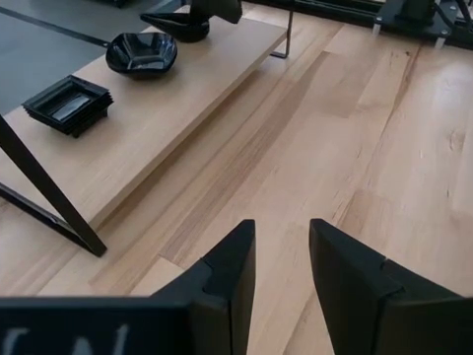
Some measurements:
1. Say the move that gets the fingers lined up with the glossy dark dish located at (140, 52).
left: 6.1 inches, then up: 2.8 inches
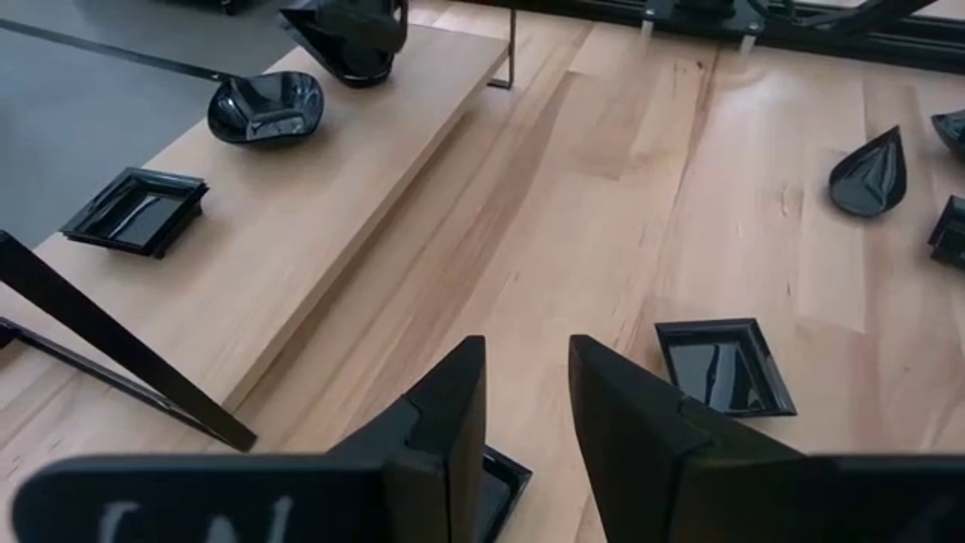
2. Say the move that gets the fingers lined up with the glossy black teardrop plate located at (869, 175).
right: 11.2 inches, then up: 0.0 inches
